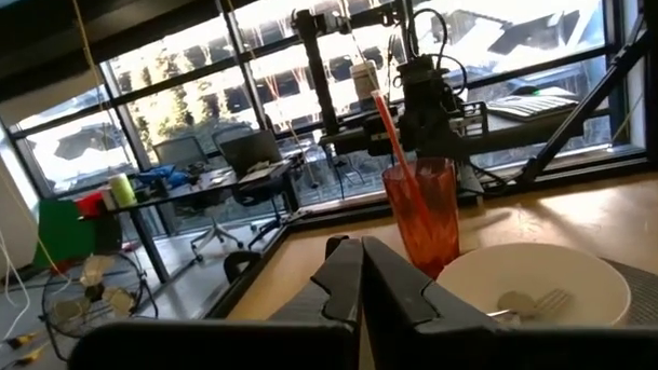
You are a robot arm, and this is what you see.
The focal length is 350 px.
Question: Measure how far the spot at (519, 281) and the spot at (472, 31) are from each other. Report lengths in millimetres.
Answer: 3021 millimetres.

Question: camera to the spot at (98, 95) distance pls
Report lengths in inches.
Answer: 148.0 inches.

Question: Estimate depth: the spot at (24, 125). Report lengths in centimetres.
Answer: 405.5 centimetres.

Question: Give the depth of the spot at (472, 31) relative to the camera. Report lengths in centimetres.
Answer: 289.2 centimetres.

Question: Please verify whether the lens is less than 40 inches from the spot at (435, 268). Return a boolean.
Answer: True

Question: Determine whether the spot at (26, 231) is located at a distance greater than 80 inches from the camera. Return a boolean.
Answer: True

